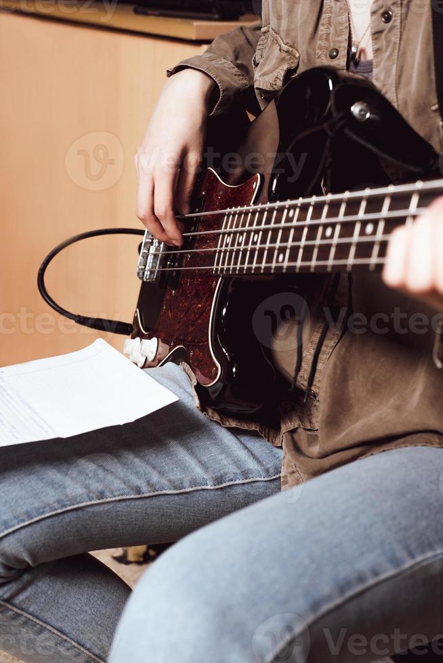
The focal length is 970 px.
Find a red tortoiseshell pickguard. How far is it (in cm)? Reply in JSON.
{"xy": [200, 283], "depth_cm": 99.5}
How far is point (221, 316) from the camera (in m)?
0.939
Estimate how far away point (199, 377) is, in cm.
94.4
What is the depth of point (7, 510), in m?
0.863
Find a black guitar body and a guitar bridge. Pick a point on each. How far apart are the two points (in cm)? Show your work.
Black guitar body: pixel (304, 165), depth ≈ 88.2 cm
Guitar bridge: pixel (150, 258), depth ≈ 110.4 cm
Offset across the image ≈ 17.2 cm
Depth offset = 110.4 − 88.2 = 22.2 cm
Distance = √(offset across the image² + depth offset²) = √(17.2² + 22.2²) = 28.1 cm
